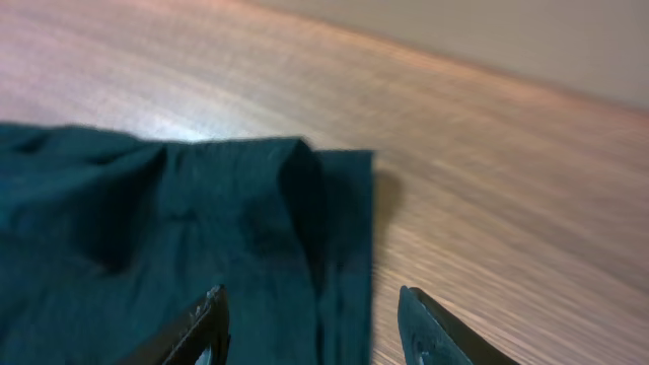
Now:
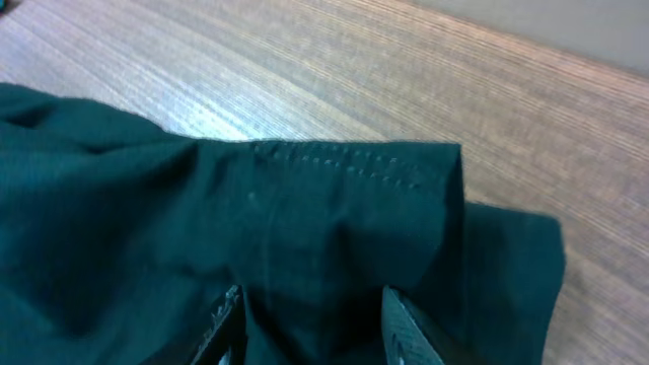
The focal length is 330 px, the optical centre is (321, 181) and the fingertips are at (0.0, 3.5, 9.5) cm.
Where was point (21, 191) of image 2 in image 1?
[61, 191]
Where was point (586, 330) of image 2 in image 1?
[401, 207]
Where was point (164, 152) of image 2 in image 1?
[146, 155]
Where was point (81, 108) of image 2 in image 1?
[71, 134]
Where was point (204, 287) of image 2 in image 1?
[186, 225]
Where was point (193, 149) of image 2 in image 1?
[163, 149]
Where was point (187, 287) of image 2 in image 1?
[177, 227]
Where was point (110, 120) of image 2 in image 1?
[97, 139]
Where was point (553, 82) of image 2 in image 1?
[389, 65]
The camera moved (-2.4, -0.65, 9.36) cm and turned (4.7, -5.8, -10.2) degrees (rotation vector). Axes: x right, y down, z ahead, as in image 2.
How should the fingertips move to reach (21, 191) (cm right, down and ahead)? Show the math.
Same point in image 1: (61, 191)
Lens distortion: small
Without the rotation = (61, 191) rotated by (-4.7, 5.8, 10.2) degrees = (111, 176)
Disparity in x = 111 − 21 = 90 px
Pixels from centre = 111 − 321 = -210 px
Depth = (focal length × move right − pixels from centre × move ahead) ÷ disparity = (330 × (-2.4) − (-210) × 9.36) ÷ 90 = (-792 − (-1965.6)) ÷ 90 = 1173.6 ÷ 90 = 13.0 cm
Right of the camera ≈ -12.0 cm
Down from the camera ≈ 0.4 cm
Offset = (right, down, depth) − fingertips = (-12.0, 0.4, 13.0) − (0.0, 3.5, 9.5) = (-12.0, -3.1, 3.5) cm
Between the fingers? no
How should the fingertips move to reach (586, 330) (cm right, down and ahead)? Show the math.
Same point in image 1: (401, 207)
Lens distortion: small
Without the rotation = (401, 207) rotated by (-4.7, 5.8, 10.2) degrees = (430, 253)
Disparity in x = 430 − 586 = -156 px
Pixels from centre = 430 − 321 = 109 px
Depth = (focal length × move right − pixels from centre × move ahead) ÷ disparity = (330 × (-2.4) − 109 × 9.36) ÷ (-156) = (-792 − 1020.24) ÷ (-156) = -1812.24 ÷ (-156) = 11.6 cm
Right of the camera = (x − centre x) × depth ÷ focal length = (586 − 321) × 11.6 ÷ 330 = 9.3 cm
Down from the camera = (y − centre y) × depth ÷ focal length = (330 − 181) × 11.6 ÷ 330 = 5.2 cm
Offset = (right, down, depth) − fingertips = (9.3, 5.2, 11.6) − (0.0, 3.5, 9.5) = (9.3, 1.7, 2.1) cm
Between the fingers? no
